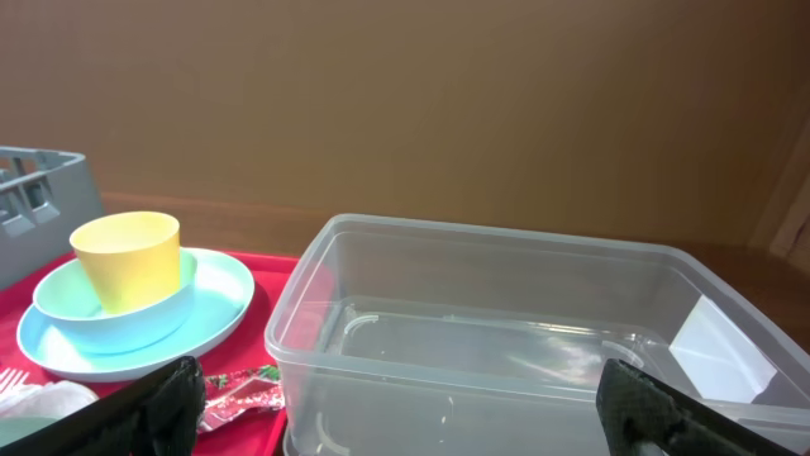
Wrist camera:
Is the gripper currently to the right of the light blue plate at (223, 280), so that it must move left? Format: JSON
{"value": true}

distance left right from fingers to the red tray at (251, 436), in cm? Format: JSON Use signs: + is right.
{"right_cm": -10.0}

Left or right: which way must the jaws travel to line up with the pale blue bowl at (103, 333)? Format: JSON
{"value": "left"}

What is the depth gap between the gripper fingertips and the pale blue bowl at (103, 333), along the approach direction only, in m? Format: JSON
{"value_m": 0.167}

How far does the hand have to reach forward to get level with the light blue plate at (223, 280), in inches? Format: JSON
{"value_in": 11.3}

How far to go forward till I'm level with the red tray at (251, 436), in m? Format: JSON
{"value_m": 0.116}

